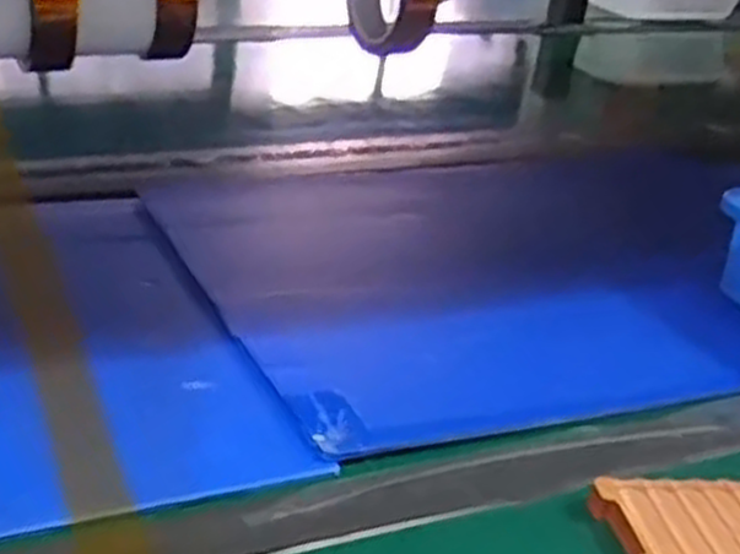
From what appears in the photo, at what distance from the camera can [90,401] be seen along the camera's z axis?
17.86 inches

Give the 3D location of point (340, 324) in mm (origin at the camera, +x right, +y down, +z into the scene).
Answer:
(-23, 35, 700)

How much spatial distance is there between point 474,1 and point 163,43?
0.93 metres

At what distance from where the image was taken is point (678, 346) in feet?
2.24

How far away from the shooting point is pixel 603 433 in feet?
1.91

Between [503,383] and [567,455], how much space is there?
0.10 meters

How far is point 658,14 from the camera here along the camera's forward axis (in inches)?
69.73

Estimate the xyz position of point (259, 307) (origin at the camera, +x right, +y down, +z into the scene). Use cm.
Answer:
(-8.3, 2.3, 71.4)

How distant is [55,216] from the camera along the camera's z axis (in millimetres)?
764

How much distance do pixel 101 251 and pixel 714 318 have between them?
44.7 centimetres

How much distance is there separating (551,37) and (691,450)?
111.8 centimetres

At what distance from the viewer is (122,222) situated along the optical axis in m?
0.76

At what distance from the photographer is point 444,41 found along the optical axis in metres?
1.62

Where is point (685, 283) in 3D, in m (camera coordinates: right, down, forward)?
(0.225, 0.008, 0.743)

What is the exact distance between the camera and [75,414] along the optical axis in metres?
0.44

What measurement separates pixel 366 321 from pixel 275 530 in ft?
0.87

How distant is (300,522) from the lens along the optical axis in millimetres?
467
